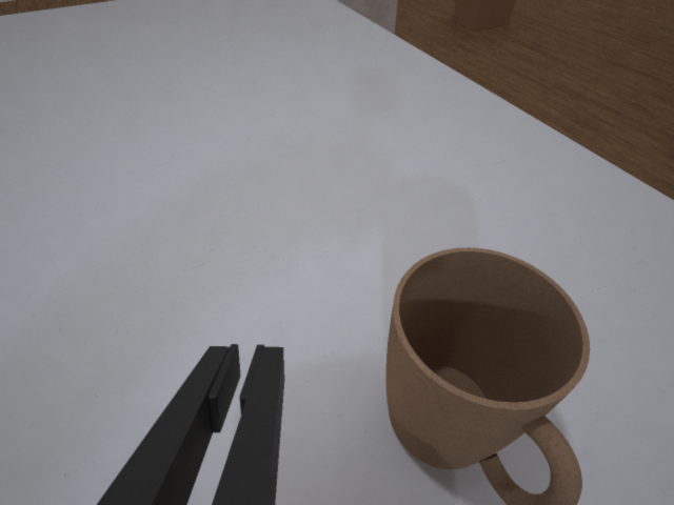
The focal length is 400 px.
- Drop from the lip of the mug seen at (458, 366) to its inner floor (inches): 3.9
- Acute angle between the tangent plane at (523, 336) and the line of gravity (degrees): 3
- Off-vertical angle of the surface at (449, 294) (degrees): 2
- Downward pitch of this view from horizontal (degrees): 47
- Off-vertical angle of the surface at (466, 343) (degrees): 6
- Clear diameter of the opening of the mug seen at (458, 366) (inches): 2.8
